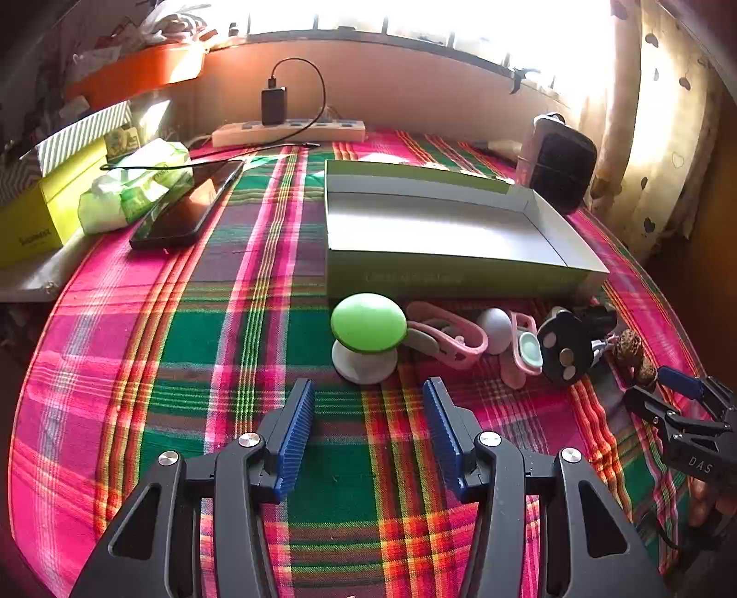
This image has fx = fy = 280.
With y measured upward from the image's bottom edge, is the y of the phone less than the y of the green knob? no
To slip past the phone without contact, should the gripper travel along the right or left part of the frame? right
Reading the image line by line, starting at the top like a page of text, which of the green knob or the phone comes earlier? the phone
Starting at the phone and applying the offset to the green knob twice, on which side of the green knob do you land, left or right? right
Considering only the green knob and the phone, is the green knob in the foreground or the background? the foreground
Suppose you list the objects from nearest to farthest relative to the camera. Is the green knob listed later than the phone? no
